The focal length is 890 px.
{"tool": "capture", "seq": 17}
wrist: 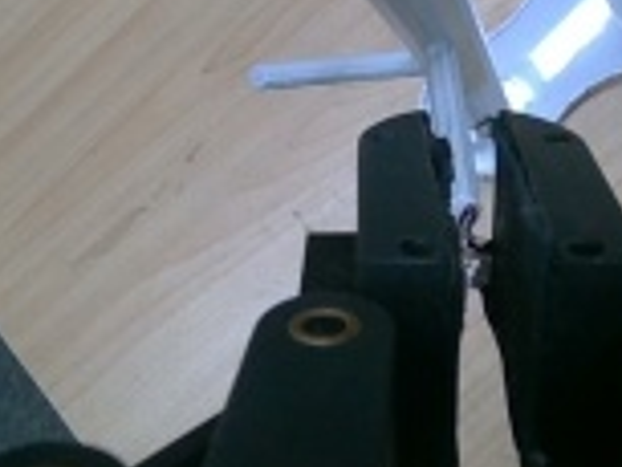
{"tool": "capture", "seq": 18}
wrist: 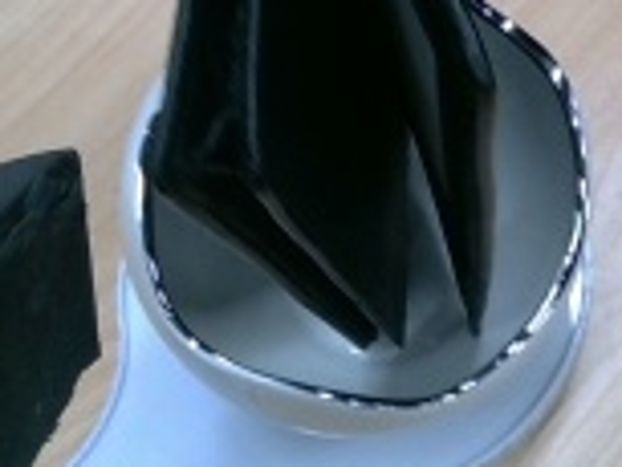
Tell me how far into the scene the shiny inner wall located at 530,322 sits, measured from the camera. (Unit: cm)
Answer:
23.1 cm
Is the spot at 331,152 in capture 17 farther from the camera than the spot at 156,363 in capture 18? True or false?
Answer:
true
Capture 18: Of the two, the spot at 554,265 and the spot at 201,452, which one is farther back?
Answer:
the spot at 201,452
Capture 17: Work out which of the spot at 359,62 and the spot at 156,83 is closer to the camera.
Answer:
the spot at 359,62
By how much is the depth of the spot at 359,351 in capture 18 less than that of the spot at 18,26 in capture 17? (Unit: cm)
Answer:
15.3 cm
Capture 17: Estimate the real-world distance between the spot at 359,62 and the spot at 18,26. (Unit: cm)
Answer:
26.0 cm
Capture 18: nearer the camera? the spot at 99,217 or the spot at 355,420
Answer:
the spot at 355,420
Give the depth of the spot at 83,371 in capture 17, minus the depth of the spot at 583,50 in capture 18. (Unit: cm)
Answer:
8.3 cm
